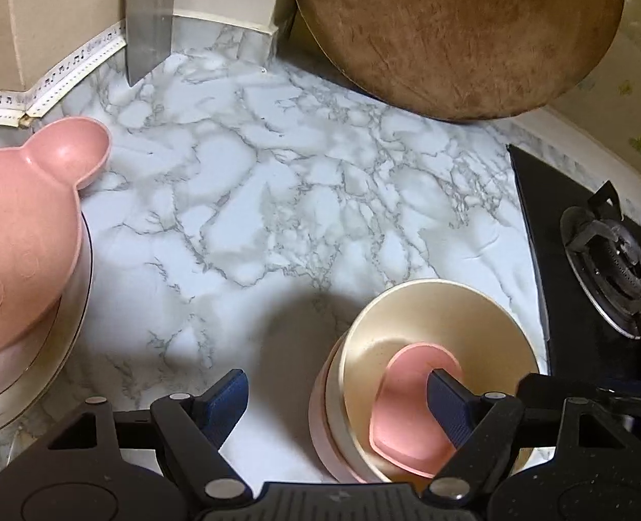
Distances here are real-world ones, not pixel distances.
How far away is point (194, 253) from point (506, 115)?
0.42m

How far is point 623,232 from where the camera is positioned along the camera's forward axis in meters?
0.40

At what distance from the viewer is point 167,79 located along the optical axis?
1.242 feet

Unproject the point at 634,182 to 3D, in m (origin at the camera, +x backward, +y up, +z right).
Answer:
(-0.551, 0.166, 0.609)

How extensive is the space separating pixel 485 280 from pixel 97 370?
322 mm

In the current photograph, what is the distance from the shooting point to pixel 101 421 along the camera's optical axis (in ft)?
0.25

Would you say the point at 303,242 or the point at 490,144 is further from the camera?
the point at 490,144

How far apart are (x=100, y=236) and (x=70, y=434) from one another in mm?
217

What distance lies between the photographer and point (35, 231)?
20.7cm

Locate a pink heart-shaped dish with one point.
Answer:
(403, 403)

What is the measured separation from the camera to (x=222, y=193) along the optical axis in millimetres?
305

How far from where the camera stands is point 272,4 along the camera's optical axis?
0.36m

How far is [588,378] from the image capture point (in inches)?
11.47

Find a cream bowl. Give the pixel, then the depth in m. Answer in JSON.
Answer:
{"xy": [445, 312], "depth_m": 0.187}

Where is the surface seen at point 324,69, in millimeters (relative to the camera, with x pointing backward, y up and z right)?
(-467, 256, 2)

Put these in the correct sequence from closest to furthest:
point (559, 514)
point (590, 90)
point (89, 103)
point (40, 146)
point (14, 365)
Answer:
point (559, 514) < point (14, 365) < point (40, 146) < point (89, 103) < point (590, 90)

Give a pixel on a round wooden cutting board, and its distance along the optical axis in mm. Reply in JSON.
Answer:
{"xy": [459, 20], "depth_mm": 341}

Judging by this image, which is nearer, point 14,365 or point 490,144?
point 14,365

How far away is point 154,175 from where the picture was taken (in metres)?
0.30

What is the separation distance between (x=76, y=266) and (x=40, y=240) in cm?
4.3
